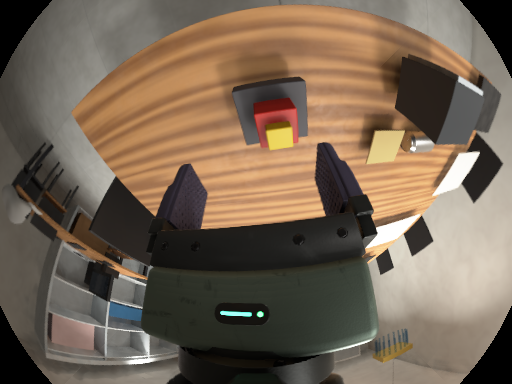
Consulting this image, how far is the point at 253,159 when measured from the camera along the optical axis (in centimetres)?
44.0

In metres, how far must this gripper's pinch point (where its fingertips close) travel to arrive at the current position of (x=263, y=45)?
0.27

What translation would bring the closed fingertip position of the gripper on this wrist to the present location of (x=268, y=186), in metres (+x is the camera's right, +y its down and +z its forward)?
(0.039, 0.000, 0.392)

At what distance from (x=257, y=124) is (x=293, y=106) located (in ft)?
0.19

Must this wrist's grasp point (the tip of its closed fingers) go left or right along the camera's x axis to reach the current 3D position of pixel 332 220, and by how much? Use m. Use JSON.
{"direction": "right", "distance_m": 0.032}

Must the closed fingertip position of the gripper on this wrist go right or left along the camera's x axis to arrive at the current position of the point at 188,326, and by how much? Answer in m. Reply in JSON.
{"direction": "left", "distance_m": 0.024}

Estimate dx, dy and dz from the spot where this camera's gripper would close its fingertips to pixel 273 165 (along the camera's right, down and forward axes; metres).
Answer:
(0.048, -0.056, 0.327)

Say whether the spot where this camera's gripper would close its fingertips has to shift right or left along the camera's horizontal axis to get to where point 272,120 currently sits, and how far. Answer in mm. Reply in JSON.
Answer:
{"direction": "right", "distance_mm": 23}

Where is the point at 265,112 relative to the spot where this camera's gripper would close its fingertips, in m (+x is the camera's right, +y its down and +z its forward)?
(0.013, -0.091, 0.081)

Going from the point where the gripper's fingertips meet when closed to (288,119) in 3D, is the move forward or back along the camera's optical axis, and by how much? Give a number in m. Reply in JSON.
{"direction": "forward", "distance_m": 0.089}

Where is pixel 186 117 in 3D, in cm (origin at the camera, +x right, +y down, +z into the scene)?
(-15.7, -16.9, 33.4)

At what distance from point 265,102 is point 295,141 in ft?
0.25

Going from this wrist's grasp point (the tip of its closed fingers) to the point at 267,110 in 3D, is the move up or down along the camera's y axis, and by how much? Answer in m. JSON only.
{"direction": "up", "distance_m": 0.096}

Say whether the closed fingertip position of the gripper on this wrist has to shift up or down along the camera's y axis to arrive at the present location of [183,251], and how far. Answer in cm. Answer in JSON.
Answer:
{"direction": "down", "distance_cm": 4.3}

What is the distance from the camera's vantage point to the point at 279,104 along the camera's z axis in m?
0.22

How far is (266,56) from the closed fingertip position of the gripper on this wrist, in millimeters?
263

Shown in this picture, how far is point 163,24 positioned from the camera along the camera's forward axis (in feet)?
1.69

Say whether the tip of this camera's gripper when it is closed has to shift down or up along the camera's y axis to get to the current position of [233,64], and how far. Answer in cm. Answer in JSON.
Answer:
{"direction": "up", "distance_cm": 22.5}

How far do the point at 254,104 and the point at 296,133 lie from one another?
79 mm

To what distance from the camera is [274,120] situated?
221mm
